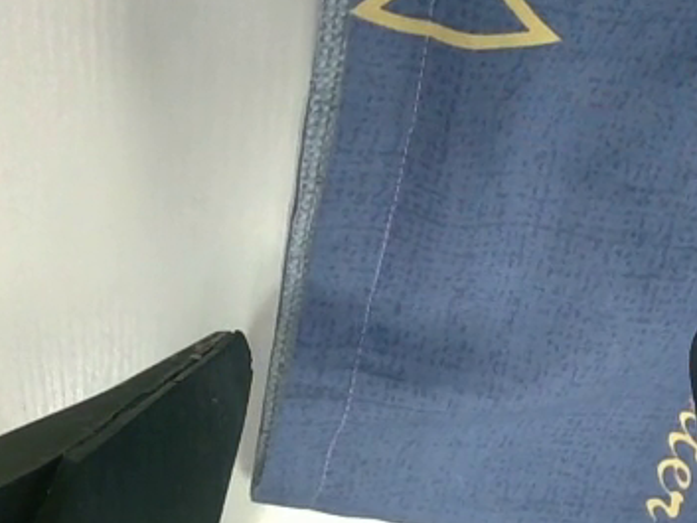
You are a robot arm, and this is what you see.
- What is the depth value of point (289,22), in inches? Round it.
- Somewhere near 8 inches.
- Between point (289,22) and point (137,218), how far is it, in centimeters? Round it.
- Somewhere around 7 centimeters.
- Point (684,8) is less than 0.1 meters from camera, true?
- No
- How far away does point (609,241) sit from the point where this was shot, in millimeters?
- The camera is 212 millimeters from point (609,241).
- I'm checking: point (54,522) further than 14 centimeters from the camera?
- No
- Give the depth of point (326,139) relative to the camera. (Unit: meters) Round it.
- Maybe 0.21 meters.
